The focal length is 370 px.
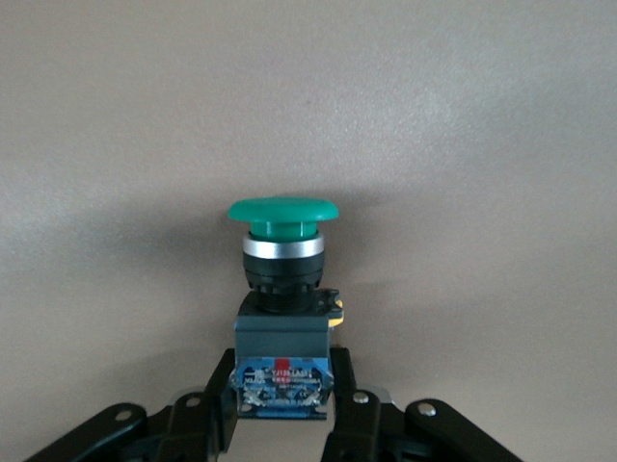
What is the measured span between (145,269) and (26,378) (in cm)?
7.6

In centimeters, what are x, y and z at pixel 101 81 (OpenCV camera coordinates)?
(-8.2, -5.9, 14.4)

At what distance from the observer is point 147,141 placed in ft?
0.484

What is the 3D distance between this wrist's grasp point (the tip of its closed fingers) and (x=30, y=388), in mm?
114

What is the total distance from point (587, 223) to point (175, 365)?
0.595 ft

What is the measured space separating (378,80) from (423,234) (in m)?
0.063

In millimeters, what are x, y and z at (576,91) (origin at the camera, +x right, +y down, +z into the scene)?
(102, -54, 142)

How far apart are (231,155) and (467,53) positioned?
0.323 feet

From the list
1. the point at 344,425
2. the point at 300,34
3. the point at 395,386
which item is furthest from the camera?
the point at 395,386

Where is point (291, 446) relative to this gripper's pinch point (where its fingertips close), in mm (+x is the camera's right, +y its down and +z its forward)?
(2, 36, 2)

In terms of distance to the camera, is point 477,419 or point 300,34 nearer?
point 300,34

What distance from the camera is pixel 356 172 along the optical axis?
14.8 cm

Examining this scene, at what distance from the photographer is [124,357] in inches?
6.34

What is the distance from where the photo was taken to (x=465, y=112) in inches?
5.65

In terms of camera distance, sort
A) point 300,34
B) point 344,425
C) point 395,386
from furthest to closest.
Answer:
point 395,386 → point 300,34 → point 344,425

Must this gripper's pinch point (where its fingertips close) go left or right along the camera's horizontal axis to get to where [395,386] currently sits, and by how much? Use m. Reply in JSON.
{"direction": "right", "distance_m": 0.048}

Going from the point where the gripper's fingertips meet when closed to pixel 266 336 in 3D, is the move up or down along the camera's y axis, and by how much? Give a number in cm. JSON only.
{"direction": "up", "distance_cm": 2.3}

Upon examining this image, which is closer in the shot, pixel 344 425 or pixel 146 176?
pixel 344 425

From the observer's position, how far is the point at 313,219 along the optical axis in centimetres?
12.7

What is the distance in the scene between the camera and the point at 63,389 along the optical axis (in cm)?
16.4

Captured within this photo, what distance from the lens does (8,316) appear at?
159 mm

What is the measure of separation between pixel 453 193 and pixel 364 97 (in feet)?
0.169

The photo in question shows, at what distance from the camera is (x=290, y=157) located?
0.147 m

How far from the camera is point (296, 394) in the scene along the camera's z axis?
13.4cm

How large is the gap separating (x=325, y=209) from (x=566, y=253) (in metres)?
0.103

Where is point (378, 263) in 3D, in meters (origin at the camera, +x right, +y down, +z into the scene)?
(0.028, 0.013, 0.153)
